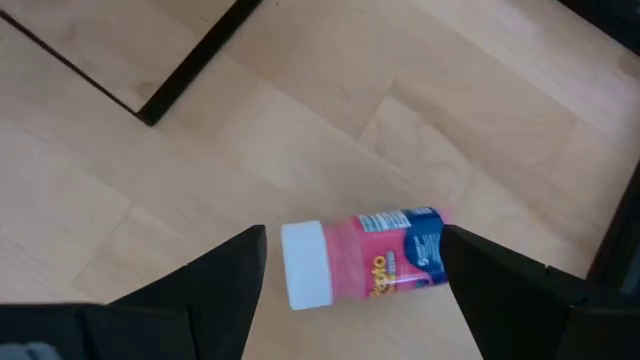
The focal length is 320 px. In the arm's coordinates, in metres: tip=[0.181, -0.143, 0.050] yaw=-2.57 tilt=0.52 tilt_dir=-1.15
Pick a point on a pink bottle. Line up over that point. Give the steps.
Pink bottle: at (365, 257)
Where the gripper would land: (339, 235)
Offset right in the picture ≈ 0.011 m
Offset up in the picture ≈ -0.009 m
Picture right, in the arm's axes = (cos(yaw), sin(yaw)) = (cos(-2.57), sin(-2.57)) = (-0.841, -0.541)
Picture up, in the arm's axes = (-sin(yaw), cos(yaw)) = (0.541, -0.841)
Move = offset right × picture right + offset up × picture up = 0.011 × (-0.841, -0.541) + (-0.009) × (0.541, -0.841) = (-0.014, 0.002) m
Goal = tip + move = (0.181, -0.143) + (-0.014, 0.002) = (0.167, -0.141) m
Length of the move = √((-0.014)² + 0.002²) = 0.014 m
Lined up before the move (within 0.02 m)? 0.014 < 0.02, so yes
